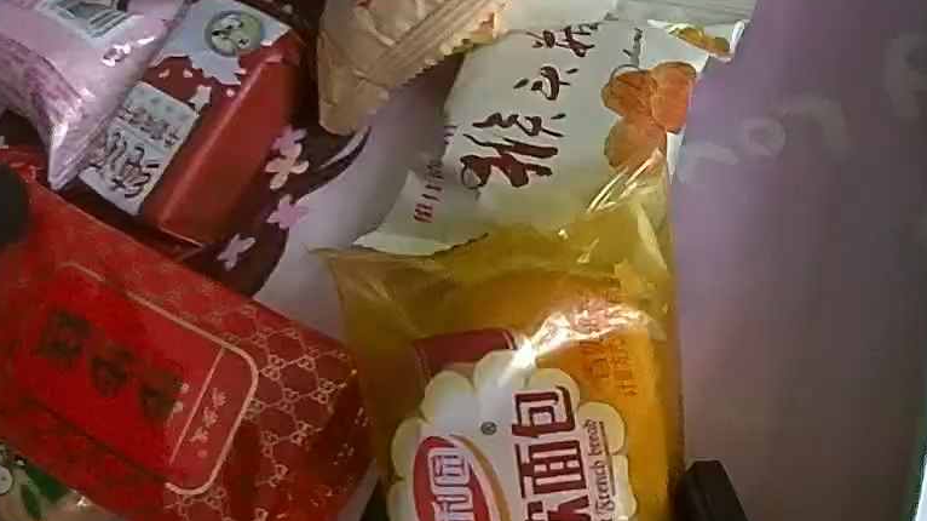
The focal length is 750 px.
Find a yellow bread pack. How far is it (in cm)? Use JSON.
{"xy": [514, 360], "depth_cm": 10.7}
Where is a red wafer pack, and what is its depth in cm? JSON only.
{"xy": [171, 399], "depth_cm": 13.5}
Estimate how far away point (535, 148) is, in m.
0.15
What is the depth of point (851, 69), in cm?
16.3
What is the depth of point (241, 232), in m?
0.18
